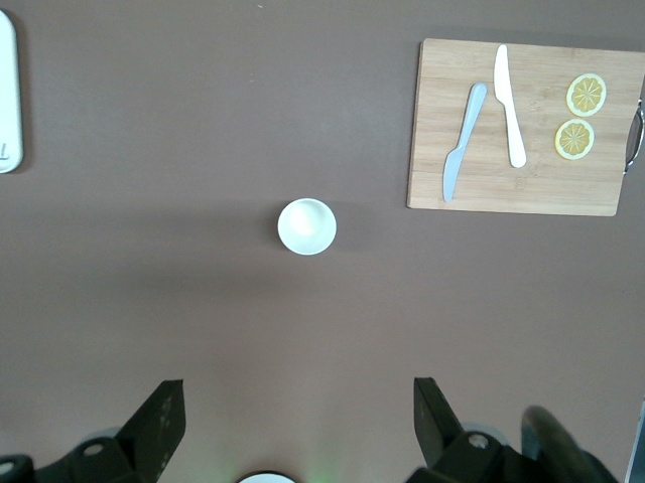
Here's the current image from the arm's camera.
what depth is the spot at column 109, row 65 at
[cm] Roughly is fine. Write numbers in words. fifty-four centimetres
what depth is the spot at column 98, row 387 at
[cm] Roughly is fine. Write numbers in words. sixty-three centimetres
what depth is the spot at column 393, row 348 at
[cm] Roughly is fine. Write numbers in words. sixty-four centimetres
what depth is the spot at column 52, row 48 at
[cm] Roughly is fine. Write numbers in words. fifty-three centimetres
